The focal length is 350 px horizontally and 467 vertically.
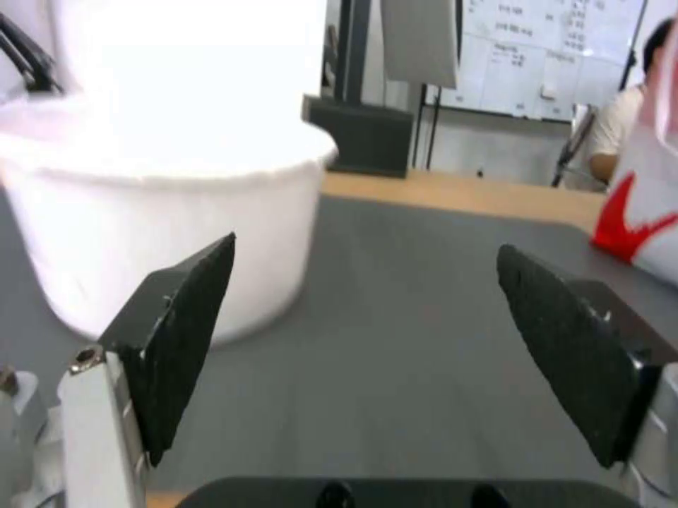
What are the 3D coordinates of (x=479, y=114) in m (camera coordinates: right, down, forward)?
(1.166, -0.868, 2.824)

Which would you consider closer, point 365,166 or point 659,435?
point 659,435

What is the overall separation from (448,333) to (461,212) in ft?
1.005

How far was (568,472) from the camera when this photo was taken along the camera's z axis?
0.182 metres

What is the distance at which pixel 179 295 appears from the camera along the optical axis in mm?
92

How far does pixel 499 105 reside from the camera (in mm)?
2803

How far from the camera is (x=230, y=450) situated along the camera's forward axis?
0.174 m

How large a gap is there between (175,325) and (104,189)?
0.117 meters

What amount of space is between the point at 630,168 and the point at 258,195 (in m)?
0.482

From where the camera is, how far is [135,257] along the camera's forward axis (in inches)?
7.50

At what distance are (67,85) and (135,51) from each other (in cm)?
15.4

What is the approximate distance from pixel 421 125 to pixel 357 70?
2147 mm

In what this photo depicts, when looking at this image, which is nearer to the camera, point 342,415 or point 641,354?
point 641,354

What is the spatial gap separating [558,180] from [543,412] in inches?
94.52

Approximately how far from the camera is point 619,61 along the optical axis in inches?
109.16

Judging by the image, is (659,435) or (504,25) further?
(504,25)

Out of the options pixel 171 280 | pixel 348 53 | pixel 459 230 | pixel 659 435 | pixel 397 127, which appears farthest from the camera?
pixel 348 53

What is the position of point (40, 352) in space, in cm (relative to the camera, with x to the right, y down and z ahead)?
(-18.3, 4.5, 20.8)

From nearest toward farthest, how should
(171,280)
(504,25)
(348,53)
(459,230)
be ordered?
(171,280)
(459,230)
(348,53)
(504,25)

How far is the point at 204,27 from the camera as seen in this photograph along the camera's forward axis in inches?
27.34

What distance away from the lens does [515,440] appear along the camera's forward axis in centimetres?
19.8

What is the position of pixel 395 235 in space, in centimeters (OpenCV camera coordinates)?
(7.2, -1.9, 43.3)

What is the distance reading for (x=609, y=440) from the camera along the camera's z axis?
3.17 inches
